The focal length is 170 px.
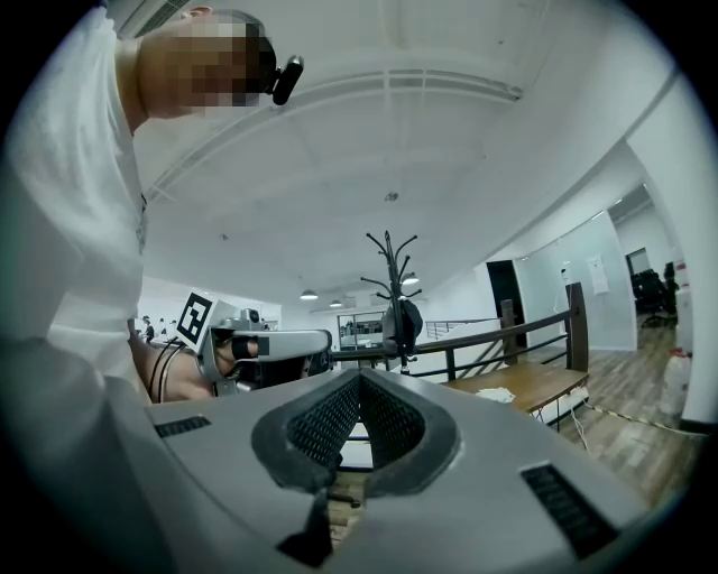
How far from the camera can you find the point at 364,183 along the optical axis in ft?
9.083

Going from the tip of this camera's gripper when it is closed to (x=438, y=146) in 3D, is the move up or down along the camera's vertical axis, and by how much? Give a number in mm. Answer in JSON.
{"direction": "up", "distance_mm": 2245}

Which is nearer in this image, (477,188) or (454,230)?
(477,188)

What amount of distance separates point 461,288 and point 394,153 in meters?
3.871

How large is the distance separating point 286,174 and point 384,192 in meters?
1.791

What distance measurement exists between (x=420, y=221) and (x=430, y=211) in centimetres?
38.9

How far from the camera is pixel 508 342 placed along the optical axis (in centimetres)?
228.1

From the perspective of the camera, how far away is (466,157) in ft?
7.165

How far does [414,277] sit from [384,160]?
3082mm

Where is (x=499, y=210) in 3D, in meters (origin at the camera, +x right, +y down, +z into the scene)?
(2.192, -1.190, 2.050)

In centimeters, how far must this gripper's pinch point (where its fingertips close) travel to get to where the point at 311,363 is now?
10.8

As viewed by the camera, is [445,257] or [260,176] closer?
[260,176]

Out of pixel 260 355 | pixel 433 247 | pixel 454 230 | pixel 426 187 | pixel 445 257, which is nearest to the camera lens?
pixel 260 355

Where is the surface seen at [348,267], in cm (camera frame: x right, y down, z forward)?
(-34.3, -66.5, 575.7)

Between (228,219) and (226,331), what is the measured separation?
396.7cm

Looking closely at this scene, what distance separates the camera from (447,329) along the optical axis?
5.388 metres

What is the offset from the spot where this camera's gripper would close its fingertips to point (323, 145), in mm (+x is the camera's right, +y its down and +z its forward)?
(-489, -2082, 1882)

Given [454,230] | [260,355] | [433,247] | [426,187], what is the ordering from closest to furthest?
1. [260,355]
2. [426,187]
3. [454,230]
4. [433,247]

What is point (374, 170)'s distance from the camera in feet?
8.293

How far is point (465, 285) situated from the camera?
4.195 meters

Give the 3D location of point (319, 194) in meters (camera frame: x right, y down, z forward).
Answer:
(-0.725, -1.712, 2.875)

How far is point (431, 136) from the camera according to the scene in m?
1.897

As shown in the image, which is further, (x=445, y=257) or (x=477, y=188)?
(x=445, y=257)

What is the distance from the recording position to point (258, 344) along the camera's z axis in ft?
0.530

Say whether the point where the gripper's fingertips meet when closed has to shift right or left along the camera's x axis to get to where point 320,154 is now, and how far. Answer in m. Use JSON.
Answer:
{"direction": "left", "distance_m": 0.559}

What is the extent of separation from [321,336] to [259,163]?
9.906ft

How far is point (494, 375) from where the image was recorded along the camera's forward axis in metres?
0.949
